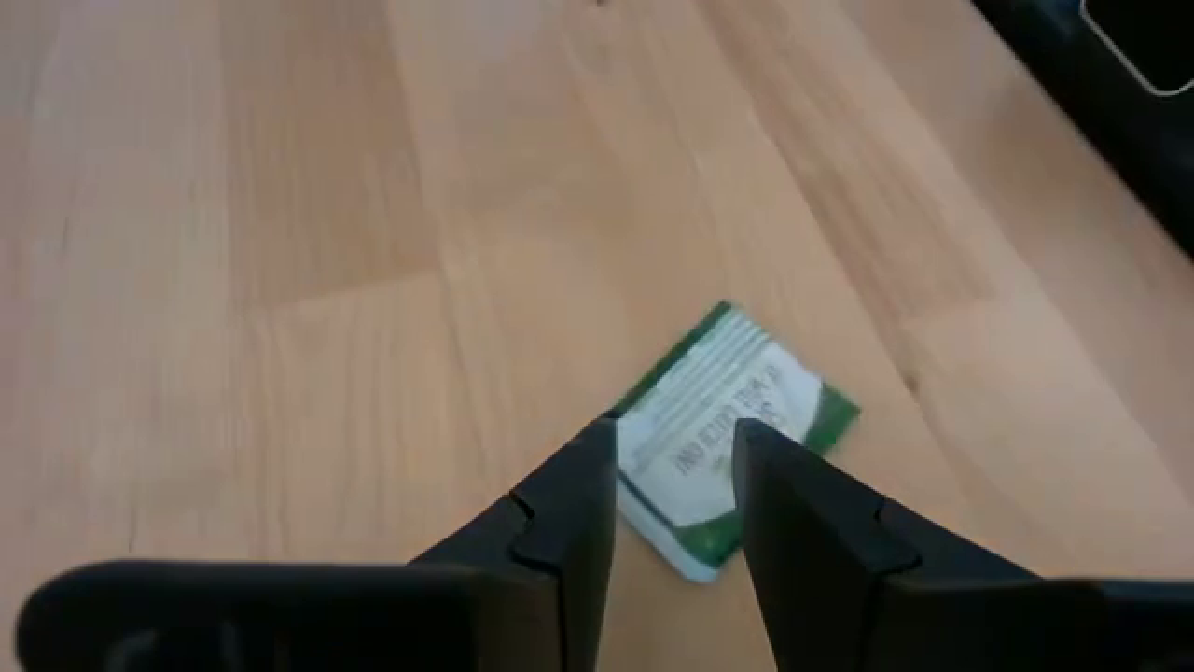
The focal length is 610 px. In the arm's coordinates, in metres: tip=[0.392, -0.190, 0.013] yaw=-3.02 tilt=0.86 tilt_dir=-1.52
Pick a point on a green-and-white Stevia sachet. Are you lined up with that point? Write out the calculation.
Green-and-white Stevia sachet: at (728, 376)
Going straight down, the gripper lands at: (644, 477)
Offset right in the image ≈ 0.020 m
Offset up in the image ≈ 0.023 m
Image right, in the arm's axes = (cos(yaw), sin(yaw)) = (cos(-3.02), sin(-3.02)) = (-0.993, -0.121)
Image up, in the arm's axes = (-sin(yaw), cos(yaw)) = (0.121, -0.993)
Move = offset right · image right + offset up · image up = 0.020 · (-0.993, -0.121) + 0.023 · (0.121, -0.993) = (-0.017, -0.025) m
Target = tip + move = (0.392, -0.190) + (-0.017, -0.025) = (0.375, -0.215) m
Length of the move = √((-0.017)² + (-0.025)²) = 0.030 m
Lined up (within 0.02 m)? 0.030 ≥ 0.02, so no
